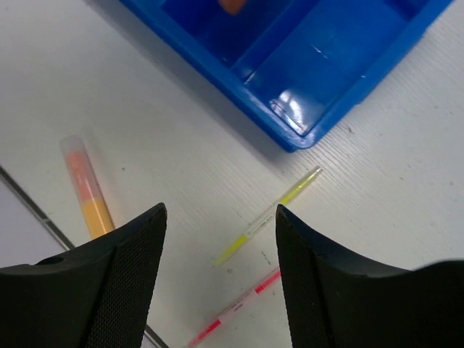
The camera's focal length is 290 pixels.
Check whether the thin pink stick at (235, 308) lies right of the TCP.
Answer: yes
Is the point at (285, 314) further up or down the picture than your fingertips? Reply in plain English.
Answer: The point at (285, 314) is further down in the picture.
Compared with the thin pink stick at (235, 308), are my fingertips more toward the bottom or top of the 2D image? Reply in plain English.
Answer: The fingertips are closer to the top edge than the thin pink stick at (235, 308).
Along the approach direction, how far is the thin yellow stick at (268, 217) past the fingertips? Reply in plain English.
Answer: Close to 0.071 m.
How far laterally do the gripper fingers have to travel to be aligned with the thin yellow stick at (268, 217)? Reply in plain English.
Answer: It's 0.043 m to the right.
